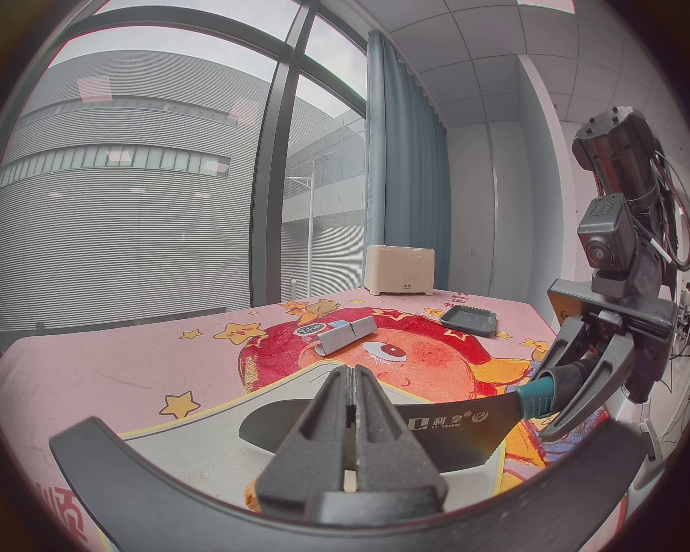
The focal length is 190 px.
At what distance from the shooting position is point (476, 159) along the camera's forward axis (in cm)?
202.3

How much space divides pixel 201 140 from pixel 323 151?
63.8 centimetres

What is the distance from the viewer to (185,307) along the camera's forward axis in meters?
0.578

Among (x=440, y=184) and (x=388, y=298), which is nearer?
(x=388, y=298)

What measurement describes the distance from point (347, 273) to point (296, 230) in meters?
0.452

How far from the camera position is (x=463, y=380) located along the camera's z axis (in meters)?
0.172

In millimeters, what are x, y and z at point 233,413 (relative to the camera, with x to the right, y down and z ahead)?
(-89, 109, 114)

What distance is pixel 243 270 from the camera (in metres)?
0.746

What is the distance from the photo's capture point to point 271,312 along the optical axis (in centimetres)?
37.2

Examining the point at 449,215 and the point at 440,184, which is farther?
the point at 449,215

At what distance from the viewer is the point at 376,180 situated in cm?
97.1

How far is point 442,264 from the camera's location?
2.191m

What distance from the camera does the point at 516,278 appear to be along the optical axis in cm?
186.6

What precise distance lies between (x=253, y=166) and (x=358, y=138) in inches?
31.69

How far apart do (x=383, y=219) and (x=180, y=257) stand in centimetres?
96.0

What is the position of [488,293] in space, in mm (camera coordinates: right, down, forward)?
(1873, 228, 2104)

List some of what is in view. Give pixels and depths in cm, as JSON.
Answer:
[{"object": "dark plate", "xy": [468, 320], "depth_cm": 36.3}]

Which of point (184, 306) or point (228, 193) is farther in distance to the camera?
point (228, 193)
